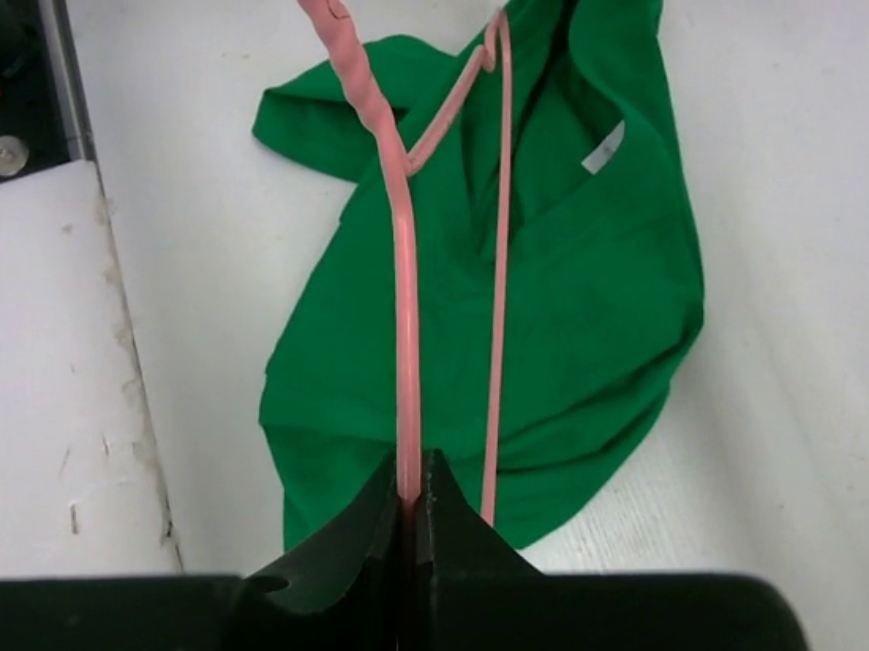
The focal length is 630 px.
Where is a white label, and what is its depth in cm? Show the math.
Location: (596, 161)
Endpoints: (587, 170), (625, 130)
Apparent size = sqrt((625 - 587)^2 + (170 - 130)^2) = 55 px
Real size: about 2.8 cm
Depth = focal length * real size / apparent size = 630 * 2.8 / 55 = 32.1 cm
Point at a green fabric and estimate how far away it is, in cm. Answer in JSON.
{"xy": [605, 275], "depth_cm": 33.3}
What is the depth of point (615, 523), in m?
0.363
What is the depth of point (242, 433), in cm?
38.1
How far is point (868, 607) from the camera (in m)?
0.351
